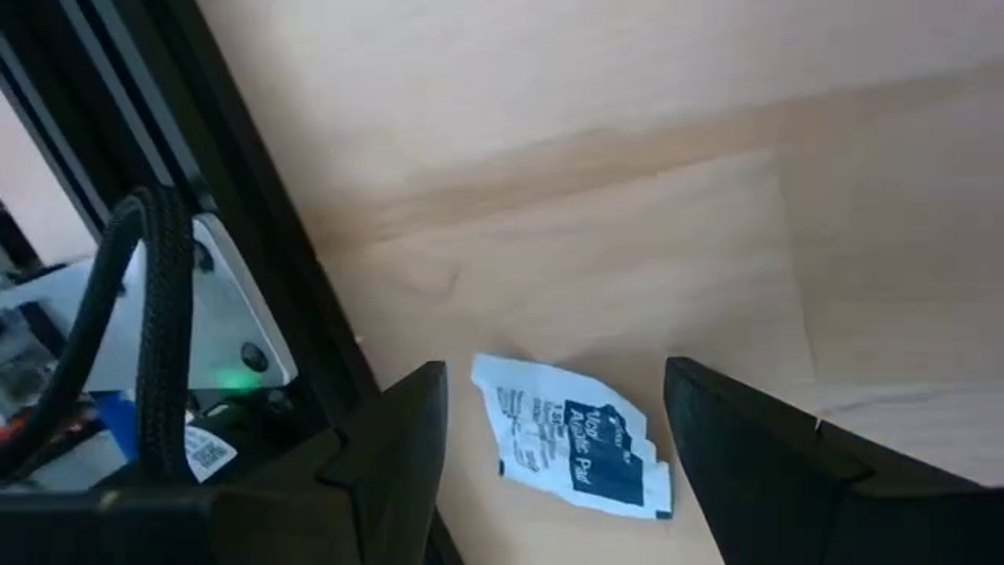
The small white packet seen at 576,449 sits 13.1 centimeters from the camera.
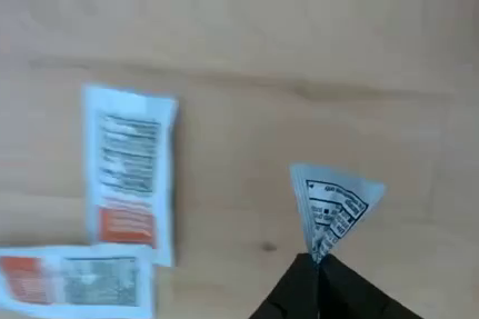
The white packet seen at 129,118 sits 11.4 centimeters from the camera.
